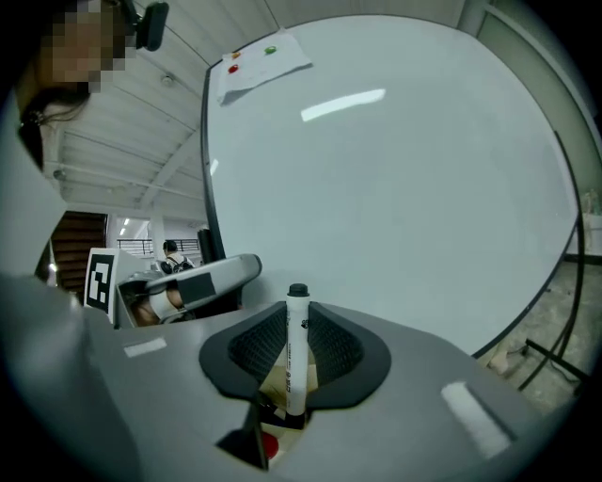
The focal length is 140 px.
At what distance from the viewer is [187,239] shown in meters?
3.949

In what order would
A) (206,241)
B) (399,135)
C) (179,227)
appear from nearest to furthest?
(399,135), (206,241), (179,227)

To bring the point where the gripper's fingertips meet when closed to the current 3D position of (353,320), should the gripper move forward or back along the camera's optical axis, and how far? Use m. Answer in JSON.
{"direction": "back", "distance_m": 0.031}

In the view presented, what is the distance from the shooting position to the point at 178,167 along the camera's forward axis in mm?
1206

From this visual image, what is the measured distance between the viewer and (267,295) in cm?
15.4

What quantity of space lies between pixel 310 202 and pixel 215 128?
0.201 meters

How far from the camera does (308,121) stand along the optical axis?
0.136 m

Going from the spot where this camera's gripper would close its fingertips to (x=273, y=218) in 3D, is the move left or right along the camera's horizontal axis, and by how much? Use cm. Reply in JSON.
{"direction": "left", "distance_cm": 2.4}

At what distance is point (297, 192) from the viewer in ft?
0.467

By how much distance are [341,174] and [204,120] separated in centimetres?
25.9

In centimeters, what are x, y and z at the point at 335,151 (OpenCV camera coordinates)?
(3.4, -9.1, 13.2)

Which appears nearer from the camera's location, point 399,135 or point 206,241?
point 399,135

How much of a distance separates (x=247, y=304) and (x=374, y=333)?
0.486 feet

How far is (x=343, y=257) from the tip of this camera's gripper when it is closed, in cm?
6.5

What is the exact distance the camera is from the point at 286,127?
0.468 ft

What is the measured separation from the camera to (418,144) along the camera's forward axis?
0.110 metres

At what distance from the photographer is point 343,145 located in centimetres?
12.9

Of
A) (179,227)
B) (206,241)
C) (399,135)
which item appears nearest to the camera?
(399,135)

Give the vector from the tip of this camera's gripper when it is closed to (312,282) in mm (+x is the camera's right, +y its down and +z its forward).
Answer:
(18, -8, 35)

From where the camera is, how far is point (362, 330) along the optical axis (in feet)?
0.212

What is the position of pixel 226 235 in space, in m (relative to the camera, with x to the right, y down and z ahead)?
(-0.094, -0.004, 0.163)

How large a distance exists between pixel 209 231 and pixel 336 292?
0.170m

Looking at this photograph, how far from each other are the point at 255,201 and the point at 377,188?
12.9 centimetres

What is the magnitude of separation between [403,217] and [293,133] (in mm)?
148

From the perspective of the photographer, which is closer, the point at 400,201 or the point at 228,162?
the point at 400,201

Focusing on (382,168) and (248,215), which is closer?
(382,168)

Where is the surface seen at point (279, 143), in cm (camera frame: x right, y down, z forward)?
(-2.6, -11.0, 14.5)
